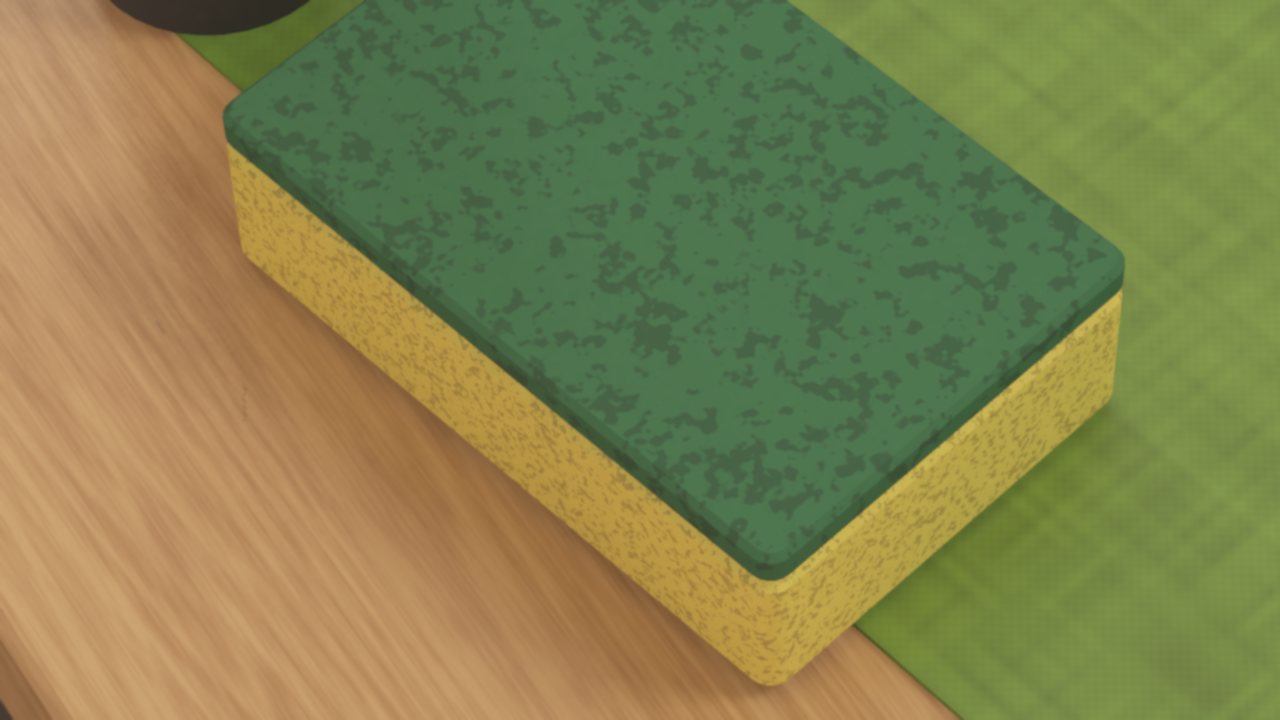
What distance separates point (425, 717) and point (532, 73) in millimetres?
90

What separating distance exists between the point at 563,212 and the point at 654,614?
0.182 feet

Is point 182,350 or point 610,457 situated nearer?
point 610,457

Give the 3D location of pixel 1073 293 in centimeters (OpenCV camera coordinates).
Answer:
(5.7, -0.9, 63.5)

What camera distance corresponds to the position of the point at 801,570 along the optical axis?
2.033ft

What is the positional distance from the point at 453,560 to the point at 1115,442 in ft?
0.304

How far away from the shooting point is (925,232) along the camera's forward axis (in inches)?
25.26

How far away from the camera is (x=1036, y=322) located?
2.075 ft

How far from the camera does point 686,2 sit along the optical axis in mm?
666

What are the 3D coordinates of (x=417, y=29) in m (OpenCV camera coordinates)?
(-0.031, -0.046, 0.664)

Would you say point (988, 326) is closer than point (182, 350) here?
Yes

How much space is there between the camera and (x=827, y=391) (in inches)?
24.68

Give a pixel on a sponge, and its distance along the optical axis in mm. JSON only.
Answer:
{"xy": [684, 286], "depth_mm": 637}

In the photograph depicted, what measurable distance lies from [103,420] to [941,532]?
118 millimetres

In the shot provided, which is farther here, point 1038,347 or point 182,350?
point 182,350

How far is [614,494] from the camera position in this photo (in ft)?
2.079

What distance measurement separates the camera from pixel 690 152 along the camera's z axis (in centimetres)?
65.0

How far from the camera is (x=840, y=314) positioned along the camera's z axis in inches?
24.96
